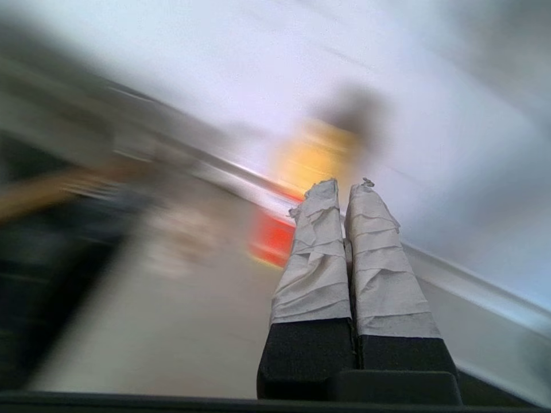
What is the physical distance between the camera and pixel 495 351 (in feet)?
1.50

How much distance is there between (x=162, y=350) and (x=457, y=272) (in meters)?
0.37

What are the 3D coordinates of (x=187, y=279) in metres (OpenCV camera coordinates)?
(-0.101, 0.084, 0.438)

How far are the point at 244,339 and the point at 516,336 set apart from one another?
360 millimetres

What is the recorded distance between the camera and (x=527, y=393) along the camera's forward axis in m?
0.44

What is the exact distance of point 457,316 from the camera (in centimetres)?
47.4

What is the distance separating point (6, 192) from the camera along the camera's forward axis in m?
0.36

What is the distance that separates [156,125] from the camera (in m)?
0.43

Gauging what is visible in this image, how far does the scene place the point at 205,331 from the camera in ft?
1.36

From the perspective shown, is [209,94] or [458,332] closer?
[209,94]

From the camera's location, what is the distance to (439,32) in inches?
9.82

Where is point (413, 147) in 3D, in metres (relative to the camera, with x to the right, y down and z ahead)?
(0.128, -0.055, 0.338)

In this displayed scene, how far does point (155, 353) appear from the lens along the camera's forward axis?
1.303 ft

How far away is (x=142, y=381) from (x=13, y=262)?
0.608 ft

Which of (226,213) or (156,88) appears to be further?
(226,213)

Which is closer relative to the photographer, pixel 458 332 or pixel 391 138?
pixel 391 138

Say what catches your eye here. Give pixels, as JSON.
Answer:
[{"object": "blurred bottle", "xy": [307, 183]}]

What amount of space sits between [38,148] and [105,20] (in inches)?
6.43
